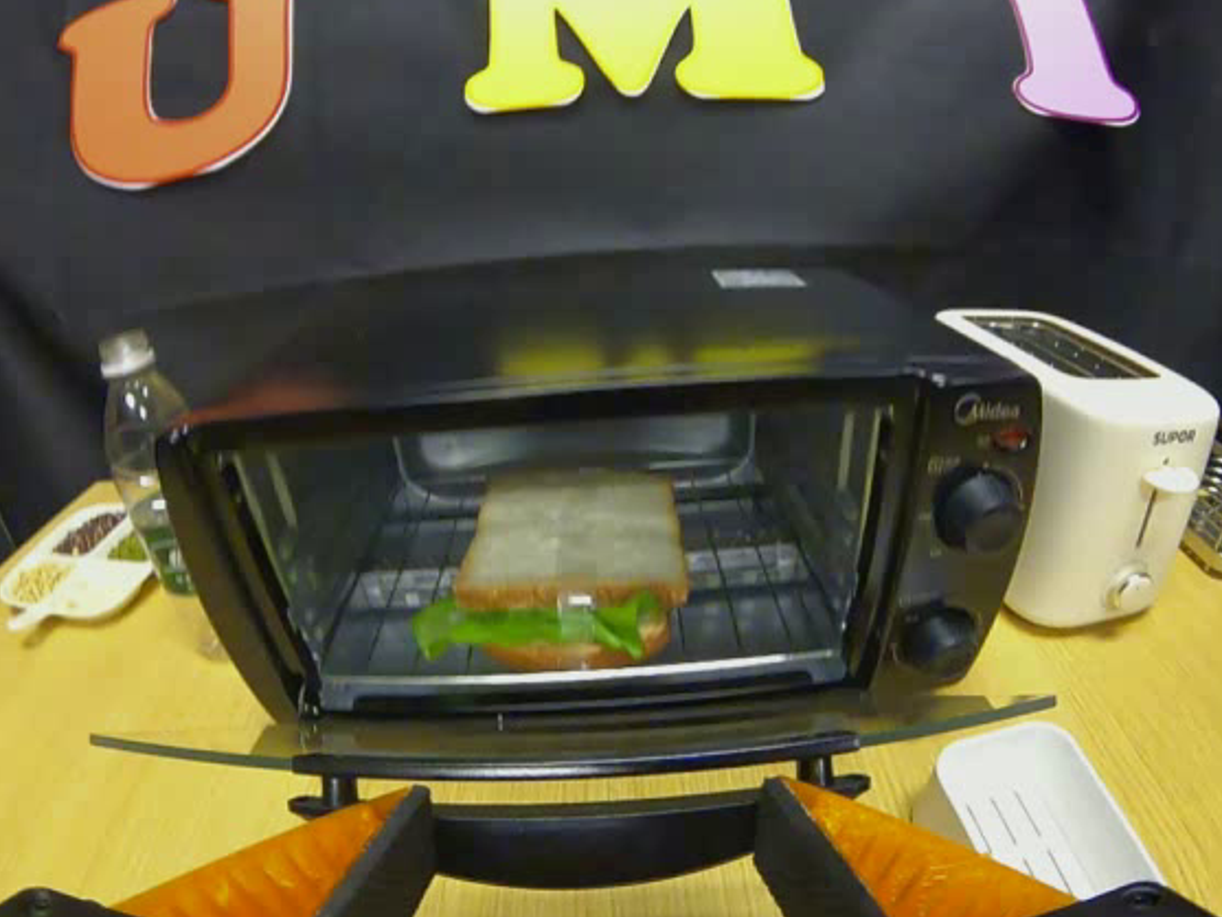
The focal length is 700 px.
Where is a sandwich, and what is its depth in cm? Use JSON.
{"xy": [571, 591], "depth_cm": 28.5}
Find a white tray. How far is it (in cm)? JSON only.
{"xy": [1019, 799], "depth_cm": 24.0}
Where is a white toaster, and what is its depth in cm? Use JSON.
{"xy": [1126, 426], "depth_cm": 26.4}
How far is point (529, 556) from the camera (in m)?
0.302
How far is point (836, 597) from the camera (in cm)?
29.6
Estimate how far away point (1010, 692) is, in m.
0.306
